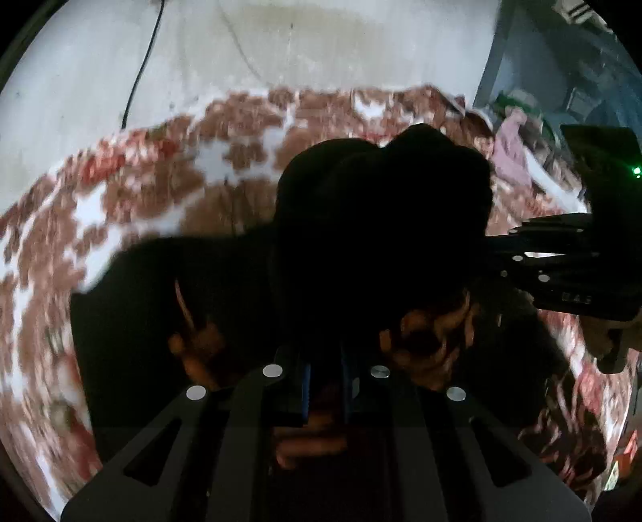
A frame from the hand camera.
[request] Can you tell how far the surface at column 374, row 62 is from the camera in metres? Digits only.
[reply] 0.57
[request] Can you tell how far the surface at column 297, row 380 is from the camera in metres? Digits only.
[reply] 0.08
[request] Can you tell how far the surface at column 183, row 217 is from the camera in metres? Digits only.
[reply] 0.32
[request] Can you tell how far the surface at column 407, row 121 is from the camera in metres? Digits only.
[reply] 0.62
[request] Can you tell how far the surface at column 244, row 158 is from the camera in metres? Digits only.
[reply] 0.43
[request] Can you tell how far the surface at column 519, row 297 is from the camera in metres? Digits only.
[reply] 0.28
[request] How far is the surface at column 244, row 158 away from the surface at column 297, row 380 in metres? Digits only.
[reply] 0.45
